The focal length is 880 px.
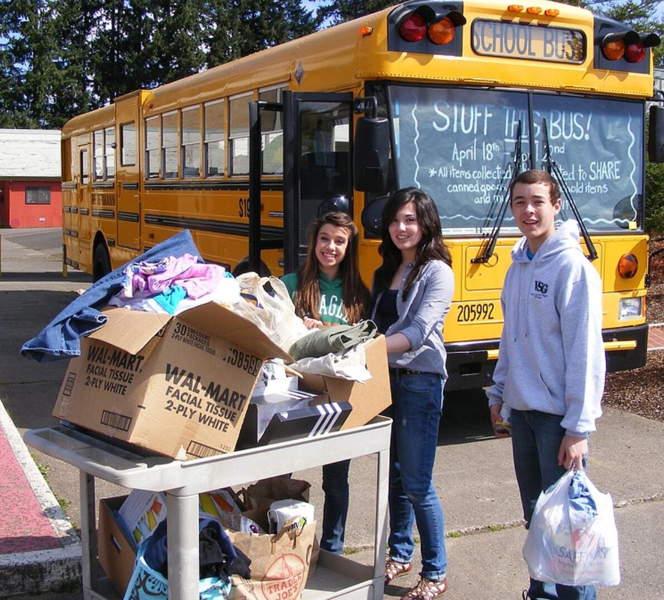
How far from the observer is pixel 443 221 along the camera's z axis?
19.4 feet

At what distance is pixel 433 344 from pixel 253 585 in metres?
1.26

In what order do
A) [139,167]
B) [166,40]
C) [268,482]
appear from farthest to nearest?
[166,40], [139,167], [268,482]

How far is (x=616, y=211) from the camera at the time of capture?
21.8 ft

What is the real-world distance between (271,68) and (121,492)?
3.68 meters

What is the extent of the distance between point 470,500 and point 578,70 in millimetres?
3253

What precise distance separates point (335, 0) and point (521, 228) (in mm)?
50707

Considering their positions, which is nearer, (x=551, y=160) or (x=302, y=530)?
(x=302, y=530)

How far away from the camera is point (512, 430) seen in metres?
3.51

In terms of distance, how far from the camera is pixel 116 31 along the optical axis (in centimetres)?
5478

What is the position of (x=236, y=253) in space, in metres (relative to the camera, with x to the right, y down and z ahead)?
(-0.85, -0.41, 7.84)

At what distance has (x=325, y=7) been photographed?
5148 centimetres

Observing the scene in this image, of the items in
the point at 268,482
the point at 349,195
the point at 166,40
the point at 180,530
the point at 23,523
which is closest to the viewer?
the point at 180,530

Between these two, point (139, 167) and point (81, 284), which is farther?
point (81, 284)

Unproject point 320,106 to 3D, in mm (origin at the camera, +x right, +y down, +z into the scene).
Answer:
(-79, -1362, 6174)

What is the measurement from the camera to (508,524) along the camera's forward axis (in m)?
4.91

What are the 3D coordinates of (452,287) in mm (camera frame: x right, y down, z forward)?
(525, -52, 3810)

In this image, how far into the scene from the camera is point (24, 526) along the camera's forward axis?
14.6 feet

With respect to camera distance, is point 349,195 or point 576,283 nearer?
point 576,283

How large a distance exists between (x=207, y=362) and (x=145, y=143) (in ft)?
26.0

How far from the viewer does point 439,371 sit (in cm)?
380

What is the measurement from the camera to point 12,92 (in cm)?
5439

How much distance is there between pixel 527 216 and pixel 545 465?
95cm
